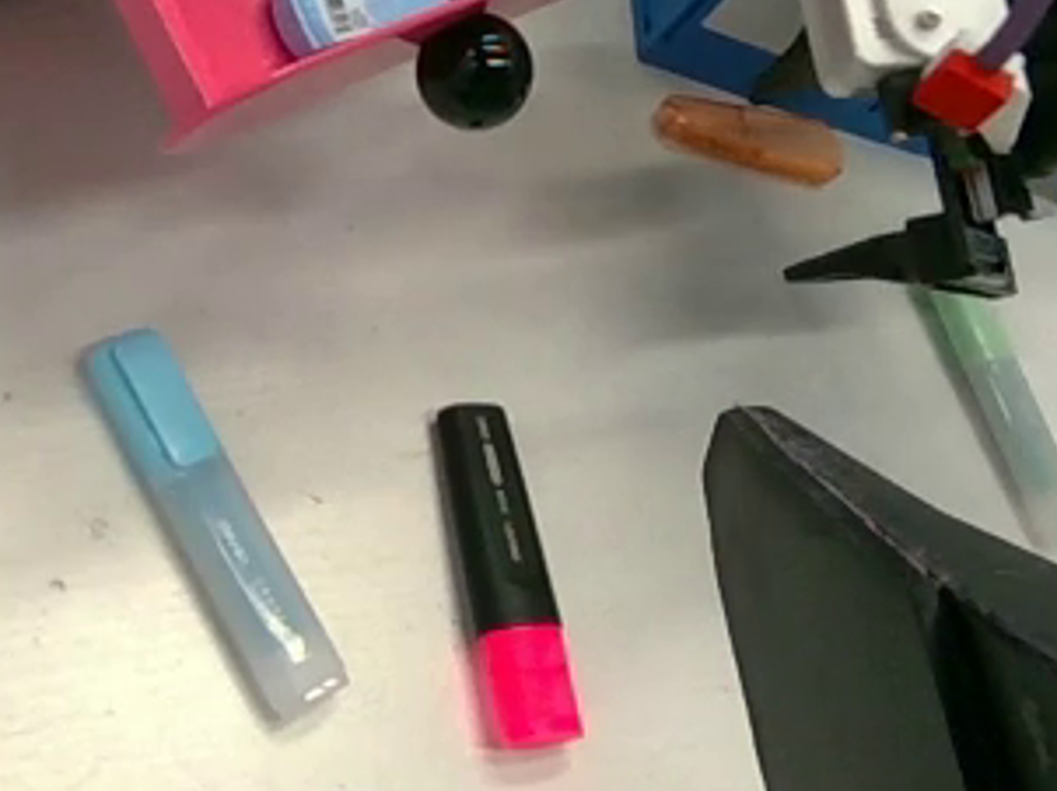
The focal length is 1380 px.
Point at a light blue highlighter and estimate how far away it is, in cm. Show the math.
Position in the image: (215, 523)
Edges: (110, 339), (312, 711)
Apparent size = √((312 − 110)² + (711 − 339)²) = 423 px
Real size ≈ 11.7 cm
Distance from the camera = focal length × real size ÷ apparent size = 1380 × 11.7 ÷ 423 = 38.2 cm
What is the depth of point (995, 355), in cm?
54.2
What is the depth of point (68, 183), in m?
0.427
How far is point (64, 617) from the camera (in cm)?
36.2
